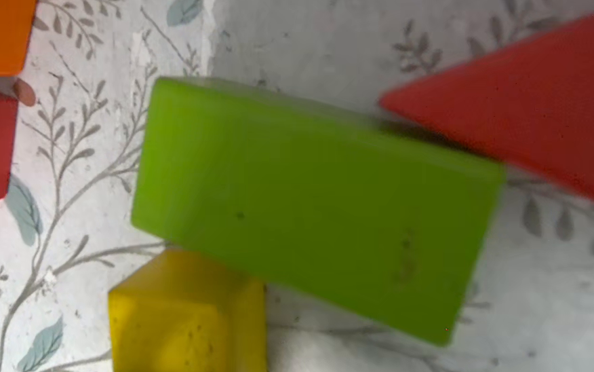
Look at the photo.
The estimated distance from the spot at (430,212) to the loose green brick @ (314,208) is 0.7 inches.
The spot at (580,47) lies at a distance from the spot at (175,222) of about 2.7 inches.
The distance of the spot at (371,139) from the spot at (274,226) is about 0.9 inches.
